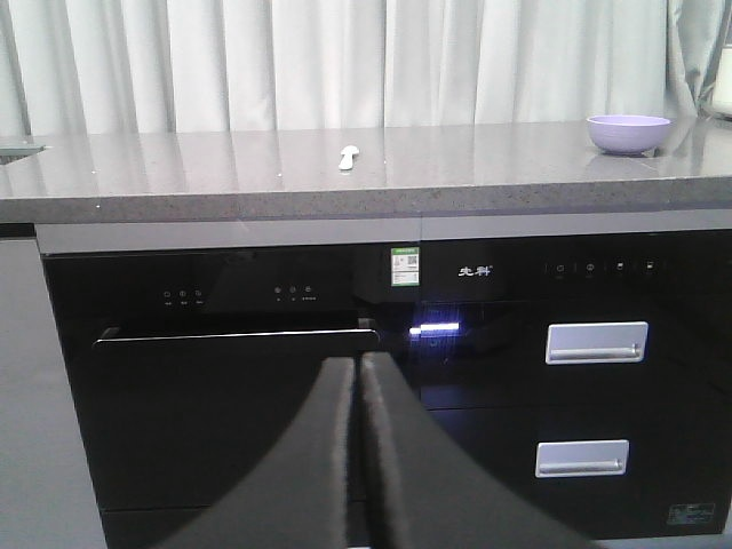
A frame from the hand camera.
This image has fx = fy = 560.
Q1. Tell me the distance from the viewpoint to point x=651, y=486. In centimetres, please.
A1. Approx. 107.3 cm

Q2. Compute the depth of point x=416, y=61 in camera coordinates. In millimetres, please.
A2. Approx. 1404 mm

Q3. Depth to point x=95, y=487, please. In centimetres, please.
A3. Approx. 103.8 cm

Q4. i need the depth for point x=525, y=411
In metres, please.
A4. Approx. 1.008 m

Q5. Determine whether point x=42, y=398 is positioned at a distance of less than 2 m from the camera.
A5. Yep

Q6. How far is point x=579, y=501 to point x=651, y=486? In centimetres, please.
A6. Approx. 13.4 cm

